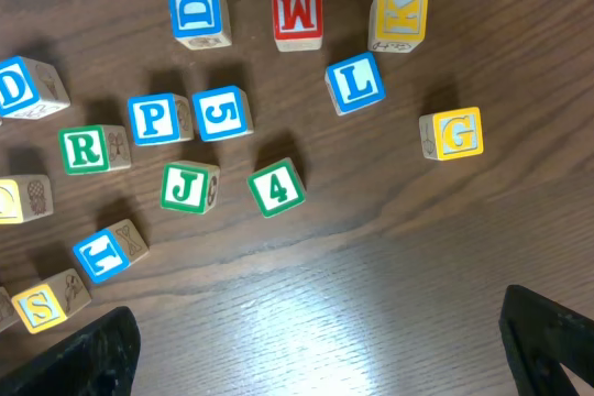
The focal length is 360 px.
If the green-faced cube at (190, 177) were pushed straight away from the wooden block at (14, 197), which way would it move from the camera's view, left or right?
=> right
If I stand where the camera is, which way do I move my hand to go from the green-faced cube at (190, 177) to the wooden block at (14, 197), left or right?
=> left
